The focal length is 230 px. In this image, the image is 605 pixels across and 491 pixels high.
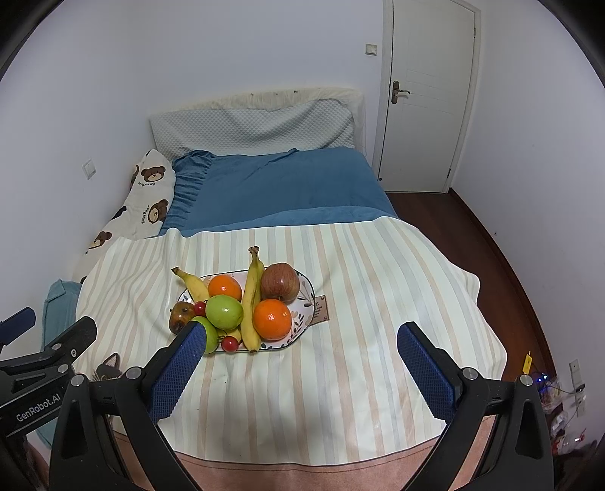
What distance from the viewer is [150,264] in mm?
477

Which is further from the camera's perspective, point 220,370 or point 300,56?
point 300,56

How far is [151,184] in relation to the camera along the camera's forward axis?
1.13 meters

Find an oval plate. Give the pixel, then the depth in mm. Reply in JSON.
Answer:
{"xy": [304, 319], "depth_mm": 373}

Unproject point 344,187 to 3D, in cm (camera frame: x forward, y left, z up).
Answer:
(119.6, -23.5, 36.6)

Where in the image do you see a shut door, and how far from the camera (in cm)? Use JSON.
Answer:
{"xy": [427, 94], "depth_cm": 130.2}

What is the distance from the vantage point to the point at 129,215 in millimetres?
1017

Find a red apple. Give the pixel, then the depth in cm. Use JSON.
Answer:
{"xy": [280, 282], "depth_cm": 36.7}

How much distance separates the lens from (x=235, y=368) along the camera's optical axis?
0.33 metres

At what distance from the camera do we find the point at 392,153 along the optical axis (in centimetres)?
172.3

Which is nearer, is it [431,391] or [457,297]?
[431,391]

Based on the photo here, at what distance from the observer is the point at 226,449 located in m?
0.24

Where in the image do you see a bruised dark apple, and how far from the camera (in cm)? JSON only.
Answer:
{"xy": [180, 315], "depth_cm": 35.0}

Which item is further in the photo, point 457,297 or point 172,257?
point 172,257

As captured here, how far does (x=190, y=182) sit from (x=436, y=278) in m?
1.41

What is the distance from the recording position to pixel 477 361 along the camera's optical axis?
256 millimetres

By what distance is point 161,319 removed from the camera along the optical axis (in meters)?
0.38

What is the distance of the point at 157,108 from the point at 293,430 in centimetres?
195.0

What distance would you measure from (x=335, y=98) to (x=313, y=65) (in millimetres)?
289

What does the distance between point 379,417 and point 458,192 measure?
235.8 centimetres

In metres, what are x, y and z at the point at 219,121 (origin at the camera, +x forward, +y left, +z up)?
(1.362, 0.561, 0.935)
